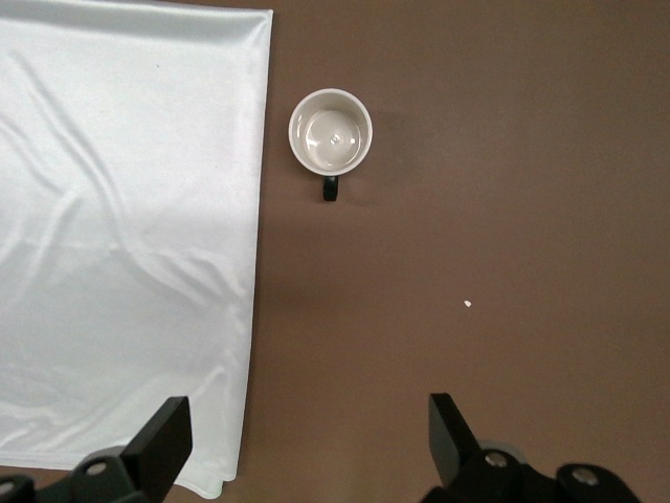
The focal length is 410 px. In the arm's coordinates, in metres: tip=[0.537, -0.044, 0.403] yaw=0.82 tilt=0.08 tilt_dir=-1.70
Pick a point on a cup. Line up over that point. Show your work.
Cup: at (331, 123)
Spot straight below the gripper: (345, 248)
Offset right in the image ≈ -0.018 m
Offset up in the image ≈ 0.168 m
Image right, in the arm's axes = (cos(yaw), sin(yaw)) = (cos(0.82), sin(0.82)) = (0.682, 0.731)
Image up, in the arm's axes = (-sin(yaw), cos(yaw)) = (-0.731, 0.682)
Move = offset right × image right + offset up × image up = -0.018 × (0.682, 0.731) + 0.168 × (-0.731, 0.682) = (-0.135, 0.101) m
Goal = tip + move = (0.537, -0.044) + (-0.135, 0.101) = (0.402, 0.057) m
Length of the move = √((-0.135)² + 0.101²) = 0.169 m
Lined up to begin with (within 0.02 m)? 0.169 ≥ 0.02, so no
